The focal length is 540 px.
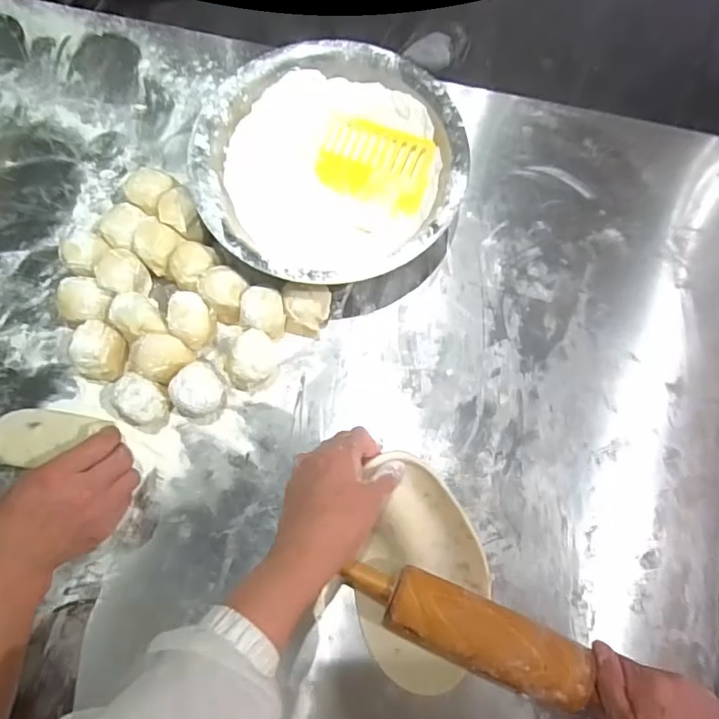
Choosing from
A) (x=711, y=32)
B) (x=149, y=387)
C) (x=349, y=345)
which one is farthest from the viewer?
(x=711, y=32)

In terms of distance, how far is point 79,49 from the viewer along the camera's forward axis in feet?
2.253

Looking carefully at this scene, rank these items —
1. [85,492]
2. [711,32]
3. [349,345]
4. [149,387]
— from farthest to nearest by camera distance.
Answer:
1. [711,32]
2. [349,345]
3. [149,387]
4. [85,492]

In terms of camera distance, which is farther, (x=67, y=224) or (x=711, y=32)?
(x=711, y=32)

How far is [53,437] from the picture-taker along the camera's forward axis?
1.793 feet

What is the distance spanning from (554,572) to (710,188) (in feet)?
1.616

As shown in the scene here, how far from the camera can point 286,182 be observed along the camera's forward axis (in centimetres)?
60.6

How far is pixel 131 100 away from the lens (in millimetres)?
669

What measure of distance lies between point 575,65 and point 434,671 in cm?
175.0

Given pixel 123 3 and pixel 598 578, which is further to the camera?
pixel 123 3

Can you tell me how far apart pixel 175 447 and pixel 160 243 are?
8.39 inches

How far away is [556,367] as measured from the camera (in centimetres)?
57.3

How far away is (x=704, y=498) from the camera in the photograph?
1.755ft

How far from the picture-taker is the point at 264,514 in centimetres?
53.3

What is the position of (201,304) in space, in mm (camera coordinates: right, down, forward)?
(-161, -56, 545)

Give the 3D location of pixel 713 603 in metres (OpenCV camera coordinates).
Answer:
(0.337, 0.232, 0.509)

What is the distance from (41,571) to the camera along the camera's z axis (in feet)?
1.473

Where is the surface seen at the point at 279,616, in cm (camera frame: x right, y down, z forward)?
(-5.3, 16.9, 35.2)

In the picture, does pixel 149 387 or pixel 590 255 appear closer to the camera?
pixel 149 387

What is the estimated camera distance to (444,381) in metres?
0.571

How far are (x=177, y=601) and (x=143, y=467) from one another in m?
0.132

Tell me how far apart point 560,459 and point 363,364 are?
225 mm

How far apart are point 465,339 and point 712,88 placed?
152.1 centimetres
